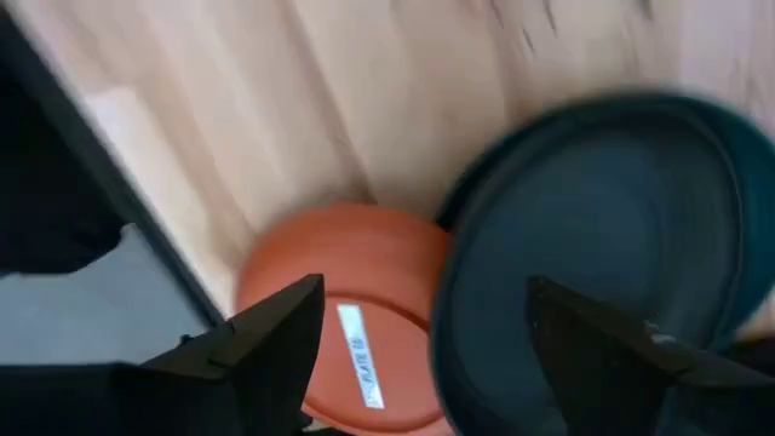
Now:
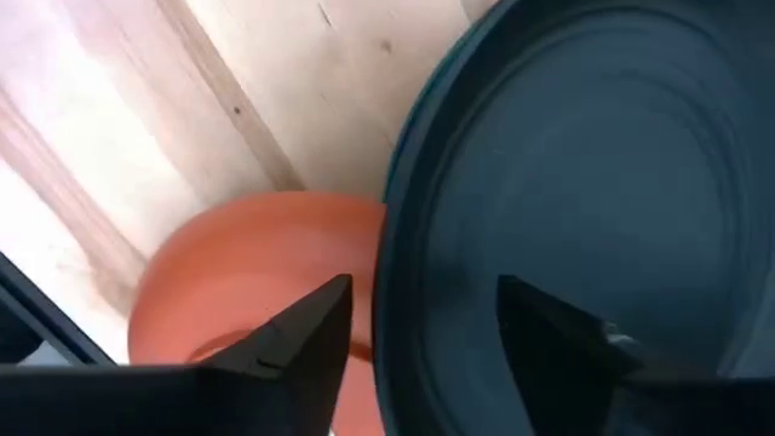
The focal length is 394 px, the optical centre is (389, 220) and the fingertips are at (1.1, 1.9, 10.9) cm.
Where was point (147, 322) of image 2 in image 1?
[254, 282]
